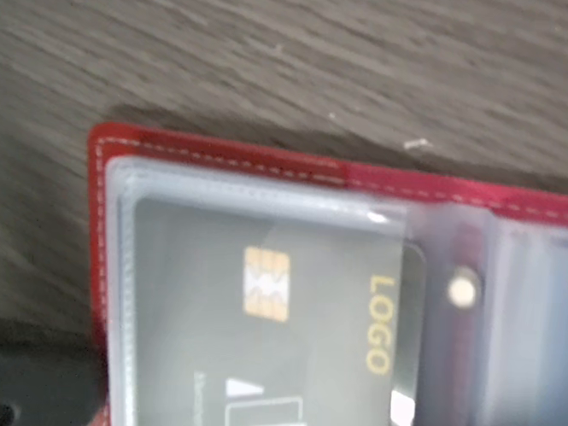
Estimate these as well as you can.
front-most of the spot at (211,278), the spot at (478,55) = spot at (478,55)
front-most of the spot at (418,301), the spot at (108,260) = spot at (418,301)
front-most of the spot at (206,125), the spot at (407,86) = spot at (407,86)
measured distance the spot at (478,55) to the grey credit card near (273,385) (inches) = 2.4
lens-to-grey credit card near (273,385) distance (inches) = 4.1
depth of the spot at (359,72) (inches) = 3.7
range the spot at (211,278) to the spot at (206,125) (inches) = 1.0
